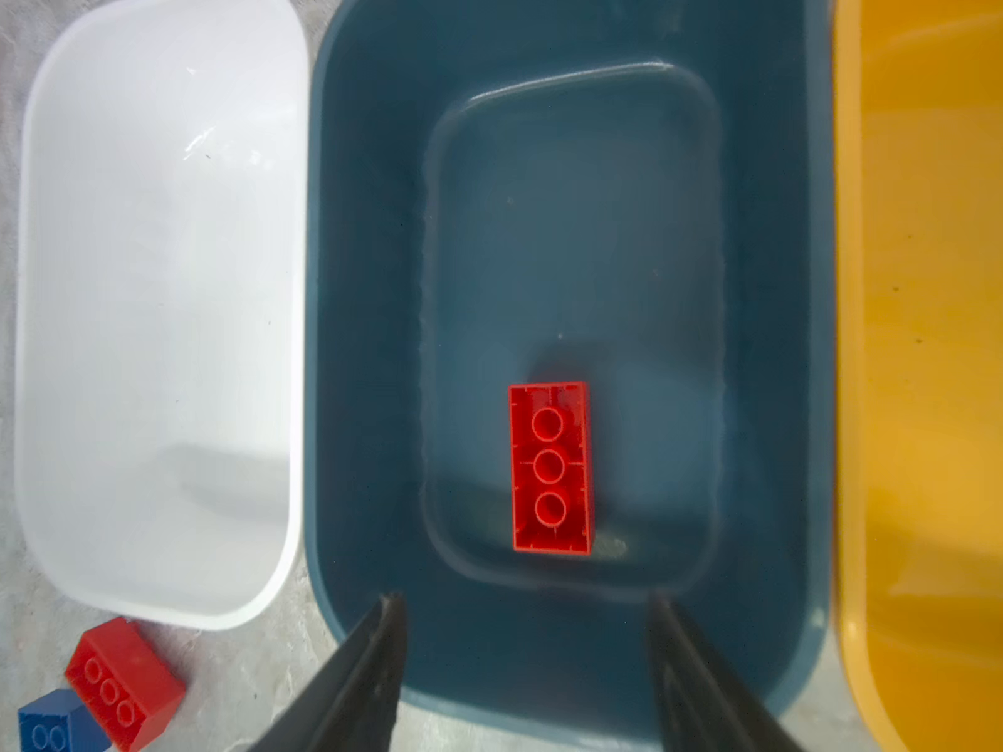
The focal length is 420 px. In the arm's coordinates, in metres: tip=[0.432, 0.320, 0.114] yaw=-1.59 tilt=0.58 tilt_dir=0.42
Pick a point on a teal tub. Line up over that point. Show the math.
Teal tub: at (373, 326)
Spot straight below the gripper: (575, 520)
Error right in the image ≈ -0.081 m
Error up in the image ≈ 0.073 m
Image right, in the arm's axes = (cos(yaw), sin(yaw)) = (cos(-1.59), sin(-1.59)) = (-0.019, -1.000)
Image up, in the arm's axes = (-sin(yaw), cos(yaw)) = (1.000, -0.019)
Move = error right × image right + error up × image up = -0.081 × (-0.019, -1.000) + 0.073 × (1.000, -0.019) = (0.075, 0.080) m
New position = tip + move = (0.432, 0.320) + (0.075, 0.080) = (0.507, 0.400) m
Length of the move = √(0.075² + 0.080²) = 0.110 m
Already lined up (within 0.02 m)? 0.110 ≥ 0.02, so no
